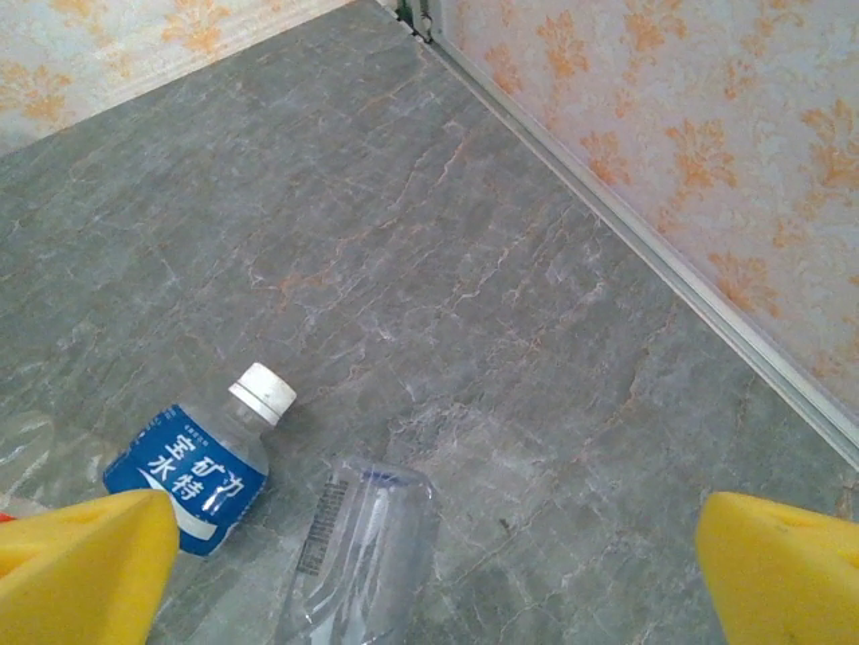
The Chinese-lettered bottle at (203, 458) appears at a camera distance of 0.241 meters.
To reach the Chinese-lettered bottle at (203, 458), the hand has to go left.
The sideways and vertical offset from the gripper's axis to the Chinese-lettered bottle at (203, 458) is 0.108 meters to the left and 0.092 meters down.
